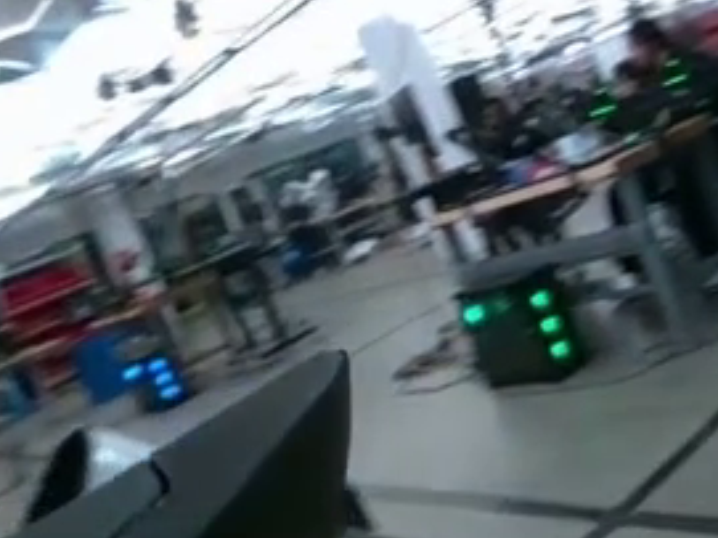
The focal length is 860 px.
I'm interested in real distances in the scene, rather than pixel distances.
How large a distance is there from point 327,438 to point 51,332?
235.08 inches

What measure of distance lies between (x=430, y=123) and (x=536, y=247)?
1252 millimetres

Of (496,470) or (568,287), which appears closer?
(496,470)

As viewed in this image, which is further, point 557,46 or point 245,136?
point 245,136

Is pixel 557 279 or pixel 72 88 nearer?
pixel 557 279

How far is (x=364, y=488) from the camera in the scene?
3.469 meters

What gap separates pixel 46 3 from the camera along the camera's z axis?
5506 millimetres

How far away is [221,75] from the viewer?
5848 mm

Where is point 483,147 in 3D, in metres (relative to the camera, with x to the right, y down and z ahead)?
(0.613, -0.594, 4.141)

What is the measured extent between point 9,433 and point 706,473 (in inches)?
183.16

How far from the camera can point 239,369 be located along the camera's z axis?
597.8 centimetres

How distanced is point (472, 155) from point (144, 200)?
2.584m

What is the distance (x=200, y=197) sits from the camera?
5.915 m

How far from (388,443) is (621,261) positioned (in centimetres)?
133.0

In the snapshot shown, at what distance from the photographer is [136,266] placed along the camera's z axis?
19.222 feet

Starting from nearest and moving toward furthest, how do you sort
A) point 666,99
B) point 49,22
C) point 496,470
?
1. point 496,470
2. point 666,99
3. point 49,22

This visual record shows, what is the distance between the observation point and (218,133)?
5910mm

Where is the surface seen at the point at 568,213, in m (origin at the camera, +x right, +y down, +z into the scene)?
(0.941, -0.250, 3.768)

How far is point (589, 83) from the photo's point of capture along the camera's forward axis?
12.422 feet

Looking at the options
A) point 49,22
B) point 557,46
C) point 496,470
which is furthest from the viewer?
point 49,22

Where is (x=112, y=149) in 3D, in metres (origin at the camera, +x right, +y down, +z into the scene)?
(-1.570, -0.778, 5.805)

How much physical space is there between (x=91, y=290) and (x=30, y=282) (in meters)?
0.359

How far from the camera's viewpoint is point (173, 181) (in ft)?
19.342
